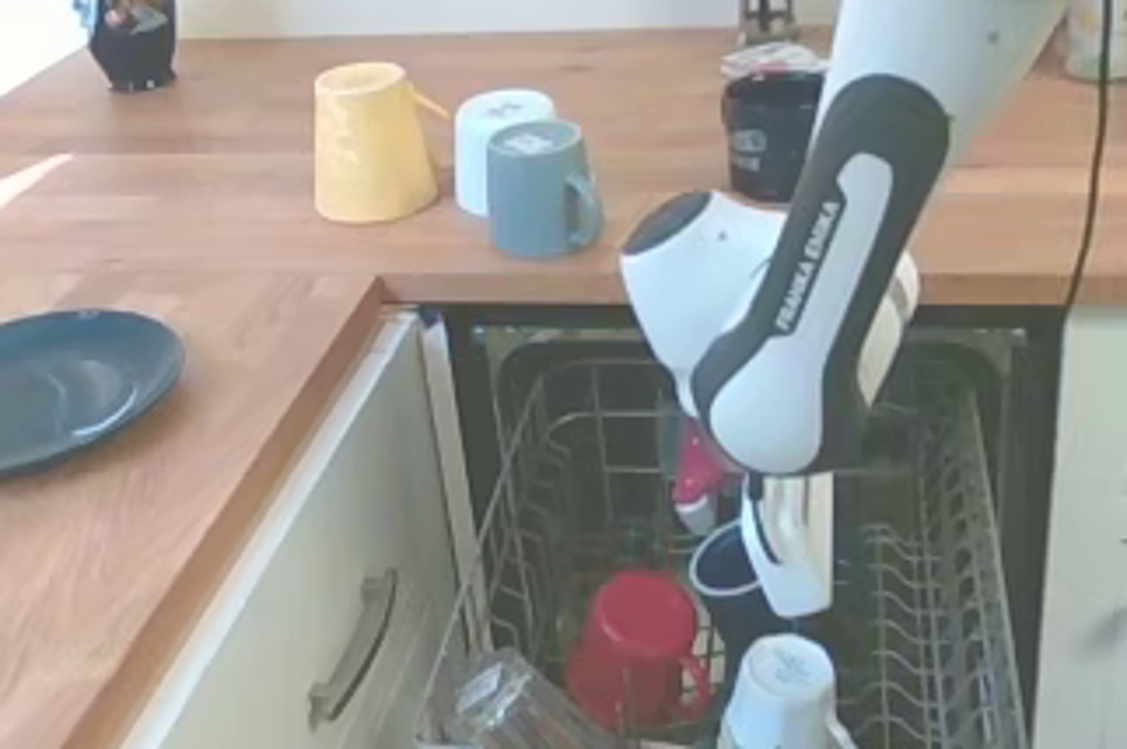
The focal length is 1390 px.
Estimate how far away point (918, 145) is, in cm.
67.5
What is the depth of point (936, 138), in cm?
67.4
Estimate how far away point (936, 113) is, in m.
0.672
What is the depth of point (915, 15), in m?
0.675
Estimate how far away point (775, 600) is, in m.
0.875
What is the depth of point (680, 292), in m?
0.855
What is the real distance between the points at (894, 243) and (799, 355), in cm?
8.4
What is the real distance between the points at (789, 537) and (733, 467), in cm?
6.6
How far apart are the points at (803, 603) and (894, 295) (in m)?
0.207
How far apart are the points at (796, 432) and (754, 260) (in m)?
0.130
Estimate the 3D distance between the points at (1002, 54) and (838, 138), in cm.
8.9
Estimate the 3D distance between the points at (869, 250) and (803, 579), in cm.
26.5
